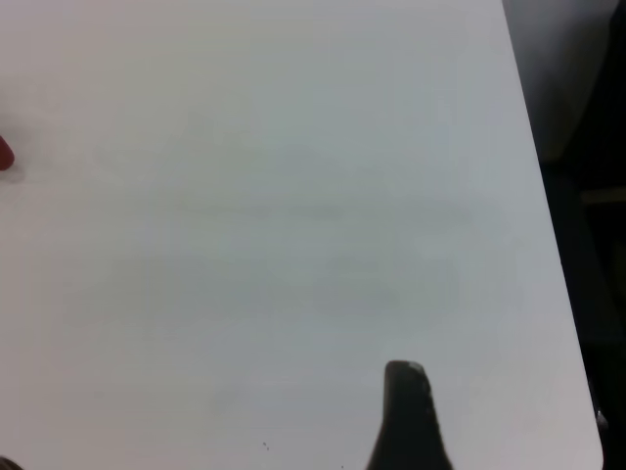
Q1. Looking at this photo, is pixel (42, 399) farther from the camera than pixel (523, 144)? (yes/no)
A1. No

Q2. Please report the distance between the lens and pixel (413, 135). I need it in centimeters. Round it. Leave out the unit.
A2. 60

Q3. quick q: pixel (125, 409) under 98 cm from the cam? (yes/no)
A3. Yes

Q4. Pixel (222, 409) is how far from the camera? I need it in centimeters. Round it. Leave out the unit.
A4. 46

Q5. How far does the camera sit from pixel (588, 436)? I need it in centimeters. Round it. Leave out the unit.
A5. 46

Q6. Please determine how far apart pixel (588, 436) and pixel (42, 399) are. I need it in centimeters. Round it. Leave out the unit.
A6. 42

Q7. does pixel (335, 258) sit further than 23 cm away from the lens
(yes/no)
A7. Yes

